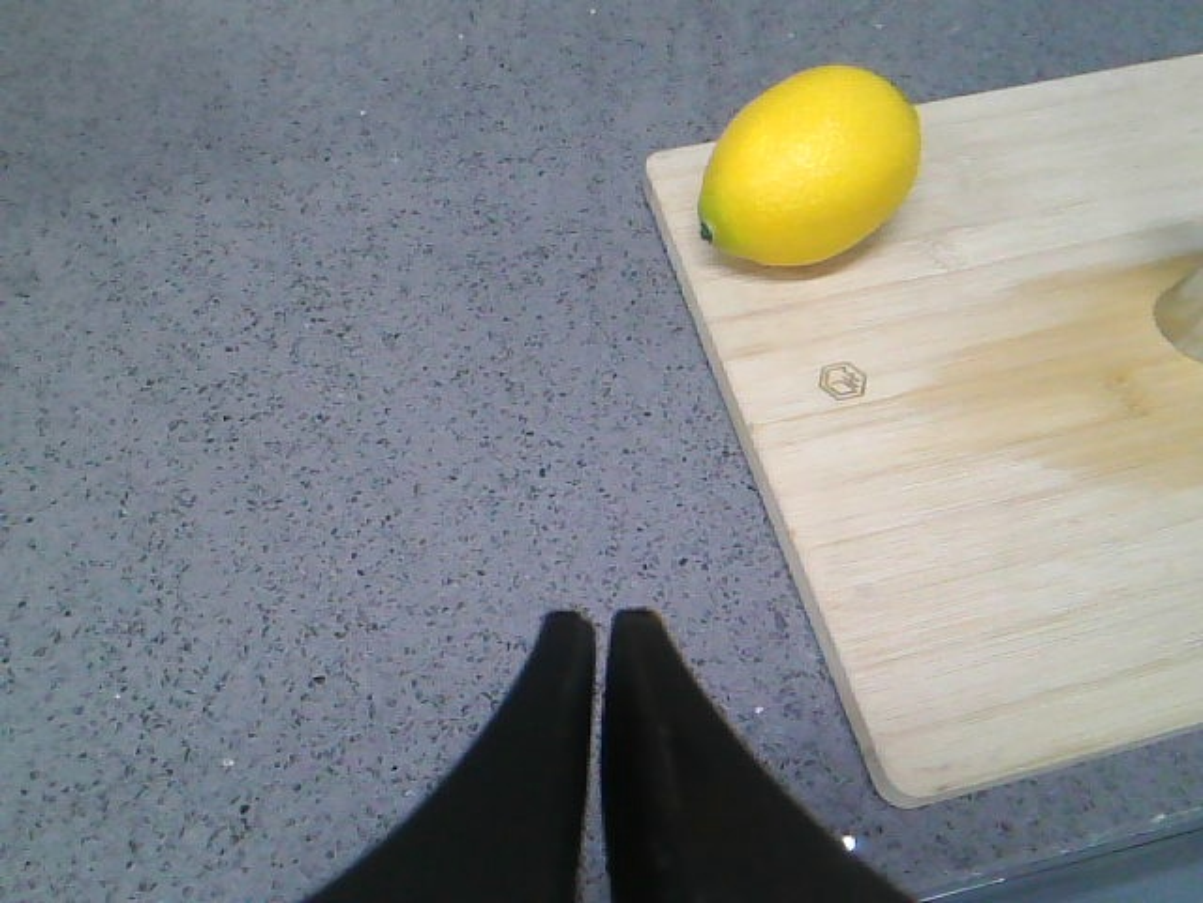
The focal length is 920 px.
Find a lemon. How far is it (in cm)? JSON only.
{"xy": [812, 164], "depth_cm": 31.8}
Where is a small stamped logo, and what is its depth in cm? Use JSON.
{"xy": [841, 377], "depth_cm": 33.2}
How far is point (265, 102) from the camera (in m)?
0.455
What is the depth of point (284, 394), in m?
0.355
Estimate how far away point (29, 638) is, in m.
0.302
